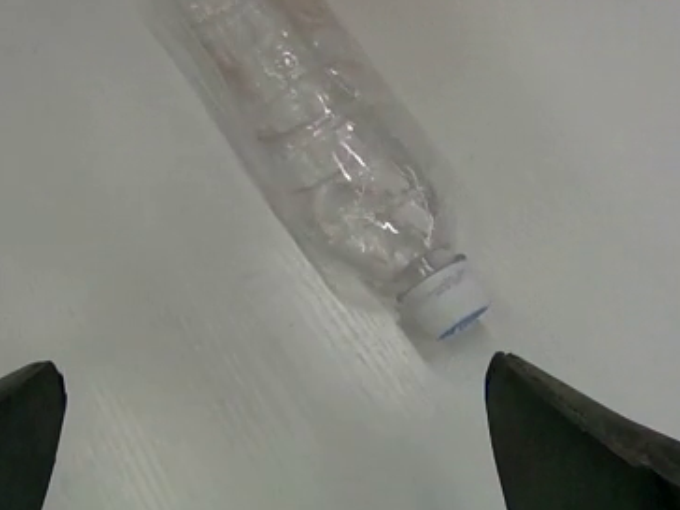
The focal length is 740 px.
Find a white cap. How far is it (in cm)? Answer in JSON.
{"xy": [447, 301], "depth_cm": 28.3}
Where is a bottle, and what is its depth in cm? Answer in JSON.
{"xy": [322, 135], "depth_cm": 34.1}
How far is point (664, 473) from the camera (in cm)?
8.6
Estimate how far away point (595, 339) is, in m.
0.303
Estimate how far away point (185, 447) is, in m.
0.311
